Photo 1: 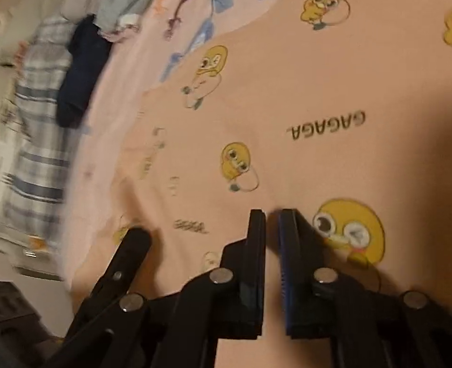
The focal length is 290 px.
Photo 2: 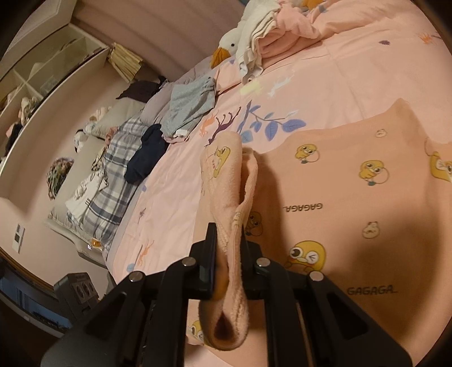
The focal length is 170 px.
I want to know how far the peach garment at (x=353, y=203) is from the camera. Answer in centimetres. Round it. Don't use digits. Ten centimetres.
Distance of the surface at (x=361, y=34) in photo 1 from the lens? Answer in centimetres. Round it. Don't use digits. Nine centimetres.
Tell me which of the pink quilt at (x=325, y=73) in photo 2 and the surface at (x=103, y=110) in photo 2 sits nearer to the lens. The pink quilt at (x=325, y=73) in photo 2.
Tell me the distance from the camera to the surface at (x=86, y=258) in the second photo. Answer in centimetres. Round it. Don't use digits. Sixty-six centimetres.
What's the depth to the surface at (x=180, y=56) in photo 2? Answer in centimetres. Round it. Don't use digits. One hundred sixteen centimetres.
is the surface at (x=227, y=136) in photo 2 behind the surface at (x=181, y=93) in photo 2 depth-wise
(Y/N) N.
